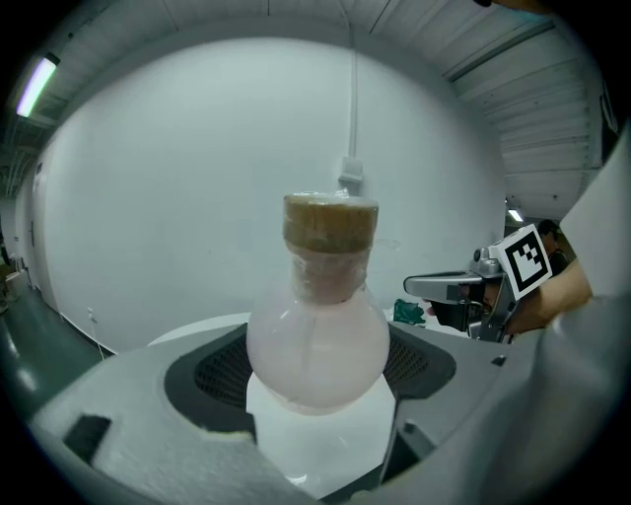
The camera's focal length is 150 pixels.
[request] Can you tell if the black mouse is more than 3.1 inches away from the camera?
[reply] I don't see the black mouse anywhere in the frame.
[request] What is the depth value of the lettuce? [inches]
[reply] This photo doesn't show any lettuce.
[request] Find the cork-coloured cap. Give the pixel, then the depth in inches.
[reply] (330, 222), 1.8 inches
